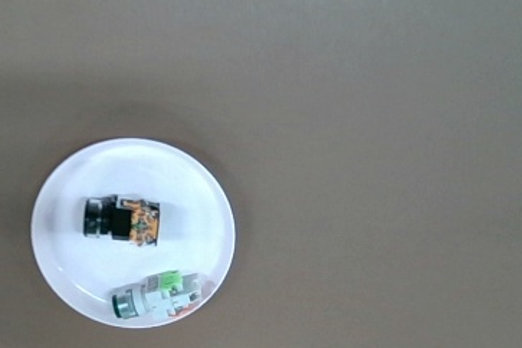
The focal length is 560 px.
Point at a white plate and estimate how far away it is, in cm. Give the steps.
Location: (84, 268)
Opposite edges: (65, 301), (200, 166)
Size in pixels = √((200 − 65)² + (301 − 166)²) = 191 px
Physical size ≈ 18.2 cm
Distance from the camera = focal length × physical size ÷ size in pixels = 560 × 18.2 ÷ 191 = 53.4 cm
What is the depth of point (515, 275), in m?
0.543
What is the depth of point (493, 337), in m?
0.567
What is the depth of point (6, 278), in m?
0.538
